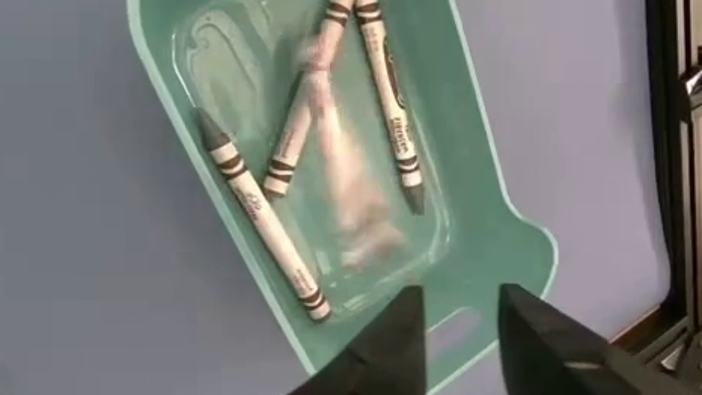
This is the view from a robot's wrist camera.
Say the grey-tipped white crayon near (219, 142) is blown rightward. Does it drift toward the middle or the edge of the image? The middle
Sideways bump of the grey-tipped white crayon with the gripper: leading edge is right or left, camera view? Left
